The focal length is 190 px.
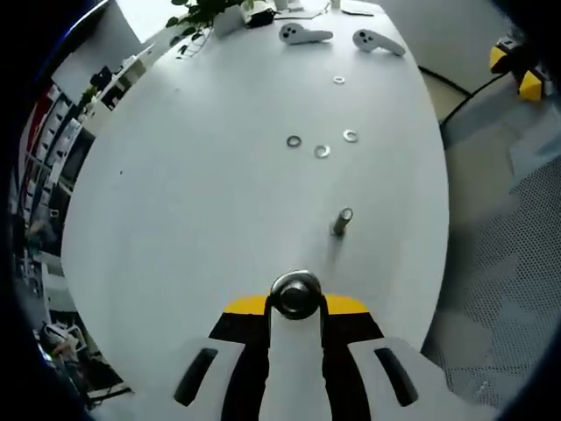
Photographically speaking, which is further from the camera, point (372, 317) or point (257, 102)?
point (257, 102)

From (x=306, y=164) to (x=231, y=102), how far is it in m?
0.191

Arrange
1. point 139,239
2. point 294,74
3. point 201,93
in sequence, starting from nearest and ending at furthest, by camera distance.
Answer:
point 139,239 < point 294,74 < point 201,93

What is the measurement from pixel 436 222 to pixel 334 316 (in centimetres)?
18.4

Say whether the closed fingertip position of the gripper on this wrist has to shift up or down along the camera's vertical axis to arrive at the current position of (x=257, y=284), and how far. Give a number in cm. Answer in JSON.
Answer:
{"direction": "down", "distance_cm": 2.4}

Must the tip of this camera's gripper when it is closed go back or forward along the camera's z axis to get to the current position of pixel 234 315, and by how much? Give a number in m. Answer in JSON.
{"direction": "back", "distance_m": 0.045}

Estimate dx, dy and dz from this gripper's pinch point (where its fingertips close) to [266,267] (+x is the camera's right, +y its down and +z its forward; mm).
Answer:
(-24, 6, 62)

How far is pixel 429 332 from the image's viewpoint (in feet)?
0.465

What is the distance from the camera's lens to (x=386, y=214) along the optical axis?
0.186 m

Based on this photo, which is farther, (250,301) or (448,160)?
(448,160)

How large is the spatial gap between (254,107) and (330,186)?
180 millimetres

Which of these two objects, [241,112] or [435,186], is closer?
[435,186]

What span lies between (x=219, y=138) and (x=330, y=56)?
297 mm

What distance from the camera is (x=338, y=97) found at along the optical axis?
0.242m

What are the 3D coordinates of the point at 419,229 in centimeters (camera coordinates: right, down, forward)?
(14.4, 1.8, 17.5)

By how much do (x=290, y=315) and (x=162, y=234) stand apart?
209mm

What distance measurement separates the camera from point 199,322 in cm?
17.6

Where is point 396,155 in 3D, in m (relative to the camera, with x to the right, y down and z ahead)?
(0.134, -0.074, 0.203)

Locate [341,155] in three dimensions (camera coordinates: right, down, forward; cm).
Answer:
(5.9, -7.0, 21.2)

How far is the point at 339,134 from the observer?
22.1 centimetres

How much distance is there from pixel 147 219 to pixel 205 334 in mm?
191

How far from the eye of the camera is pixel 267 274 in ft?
0.604

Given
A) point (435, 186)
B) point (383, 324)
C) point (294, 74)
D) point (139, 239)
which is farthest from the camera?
point (294, 74)

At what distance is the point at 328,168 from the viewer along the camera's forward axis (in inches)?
8.24

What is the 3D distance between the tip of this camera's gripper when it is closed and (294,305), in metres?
0.016

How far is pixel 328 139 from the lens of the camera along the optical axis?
0.221 metres

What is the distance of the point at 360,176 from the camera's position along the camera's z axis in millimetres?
202
